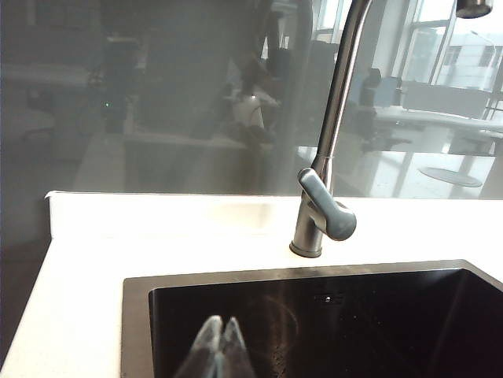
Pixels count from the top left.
Is it a move to the right to line the TCP up with the faucet? Write 1 for yes and 0 for no.
1
Is the faucet still farther away than 10 cm along the line the tool tip is pointing? Write 1 for yes and 0 for no.
1
